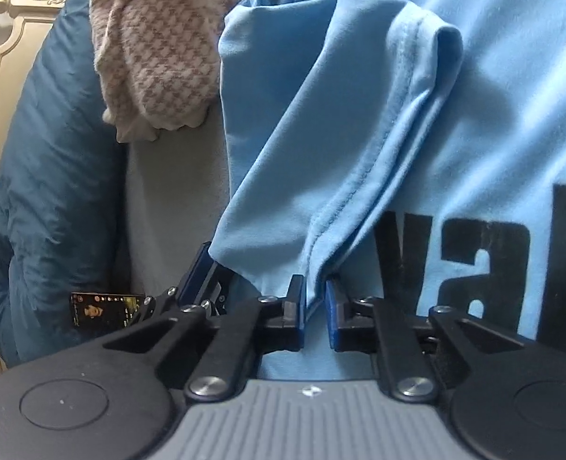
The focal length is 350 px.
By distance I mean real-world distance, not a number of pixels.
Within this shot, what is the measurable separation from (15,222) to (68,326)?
0.26m

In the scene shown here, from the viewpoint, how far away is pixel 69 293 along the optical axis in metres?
0.58

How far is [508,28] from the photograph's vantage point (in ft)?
0.28

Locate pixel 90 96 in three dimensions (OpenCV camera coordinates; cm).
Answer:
(-37.7, -24.7, 57.3)

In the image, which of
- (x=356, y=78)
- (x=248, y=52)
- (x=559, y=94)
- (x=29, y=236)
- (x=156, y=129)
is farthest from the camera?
(x=29, y=236)

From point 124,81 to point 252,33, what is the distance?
0.792 feet

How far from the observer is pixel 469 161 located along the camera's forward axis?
0.357ft

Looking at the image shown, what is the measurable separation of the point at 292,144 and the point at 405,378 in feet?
0.39

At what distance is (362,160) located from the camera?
0.449 feet

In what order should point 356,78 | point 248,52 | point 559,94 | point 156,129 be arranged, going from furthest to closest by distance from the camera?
point 156,129 > point 248,52 > point 356,78 > point 559,94

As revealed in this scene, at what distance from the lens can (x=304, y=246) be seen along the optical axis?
16.6cm

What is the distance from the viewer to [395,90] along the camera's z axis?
0.387 feet

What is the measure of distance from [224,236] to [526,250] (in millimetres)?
142

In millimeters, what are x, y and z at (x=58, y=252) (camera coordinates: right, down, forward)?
(-433, 51, 579)

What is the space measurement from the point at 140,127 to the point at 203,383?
0.44 m

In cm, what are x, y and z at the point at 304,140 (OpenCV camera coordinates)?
(0.9, -4.0, 15.4)

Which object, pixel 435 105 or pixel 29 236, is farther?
pixel 29 236

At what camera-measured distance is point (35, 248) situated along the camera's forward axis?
57.6cm

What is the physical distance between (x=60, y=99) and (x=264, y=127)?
0.63 metres

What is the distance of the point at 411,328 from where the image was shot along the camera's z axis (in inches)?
3.23

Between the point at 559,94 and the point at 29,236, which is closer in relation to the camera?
the point at 559,94

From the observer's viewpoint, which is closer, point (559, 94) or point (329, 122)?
point (559, 94)

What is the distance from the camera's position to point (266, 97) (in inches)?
7.12
